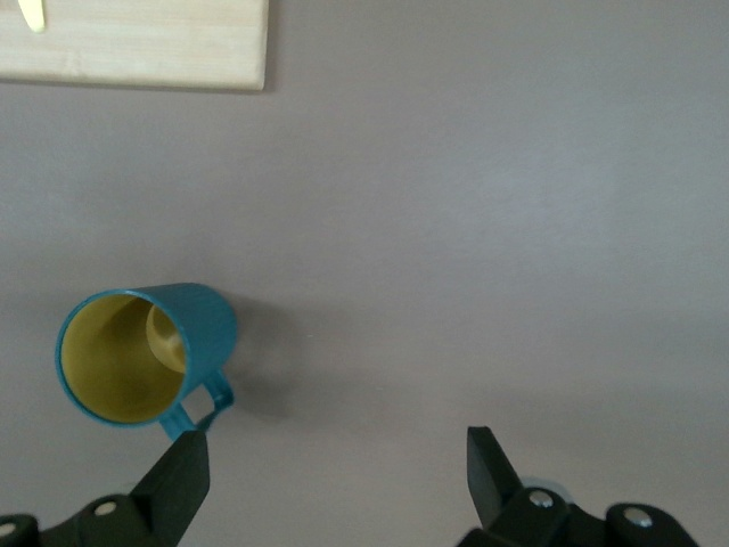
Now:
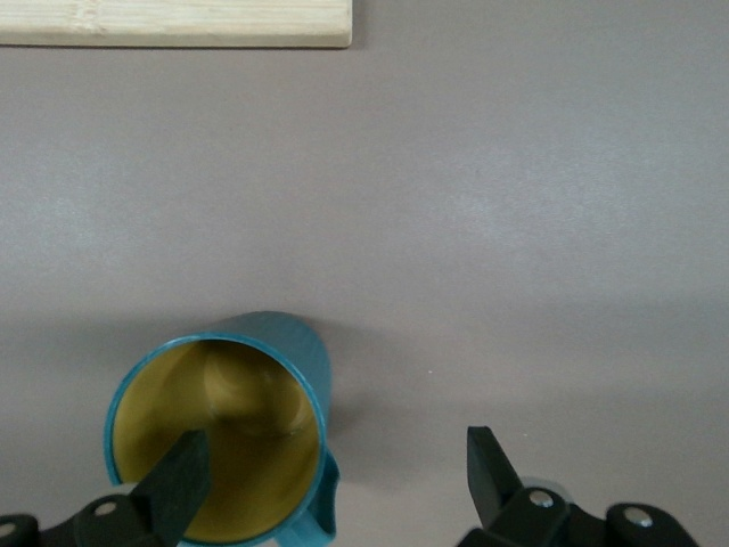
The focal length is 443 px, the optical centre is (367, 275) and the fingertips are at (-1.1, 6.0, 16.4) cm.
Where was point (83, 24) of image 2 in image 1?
[70, 70]
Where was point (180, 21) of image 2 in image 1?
[137, 70]
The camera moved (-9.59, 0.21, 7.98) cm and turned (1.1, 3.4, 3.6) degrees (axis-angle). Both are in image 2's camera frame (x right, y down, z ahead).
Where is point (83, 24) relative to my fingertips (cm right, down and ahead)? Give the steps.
Match in image 1: (70, 70)
Lens distortion: small
Without the rotation = (70, 70) rotated by (-1.1, -3.4, -3.6) degrees = (20, 92)
Shift in y = 92 - 24 = 68 px
Pixels from centre = 92 - 275 = -183 px
Depth = (focal length * move down - pixels from centre * move ahead) / shift = (443 * 0.21 - (-183) * 7.98) / 68 = (93.03 - (-1460.34)) / 68 = 1553.37 / 68 = 22.8 cm
Right of the camera ~ -14.8 cm
Down from the camera ~ -13.1 cm
From the fingertips = (right, down, depth) - fingertips = (-14.8, -13.1, 22.8) - (-1.1, 6.0, 16.4) = (-13.7, -19.1, 6.4) cm
Would the fingertips close on that exact spot? no
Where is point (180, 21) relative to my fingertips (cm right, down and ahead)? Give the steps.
Match in image 1: (137, 70)
Lens distortion: small
Without the rotation = (137, 70) rotated by (-1.1, -3.4, -3.6) degrees = (92, 89)
Shift in x = 92 - 180 = -88 px
Pixels from centre = 92 - 367 = -275 px
Depth = (focal length * move right - pixels from centre * move ahead) / shift = (443 * (-9.59) - (-275) * 7.98) / (-88) = (-4248.37 - (-2194.5)) / (-88) = -2053.87 / (-88) = 23.3 cm
Right of the camera ~ -10.0 cm
Down from the camera ~ -13.5 cm
From the fingertips = (right, down, depth) - fingertips = (-10.0, -13.5, 23.3) - (-1.1, 6.0, 16.4) = (-8.9, -19.5, 6.9) cm
Would the fingertips close on that exact spot? no
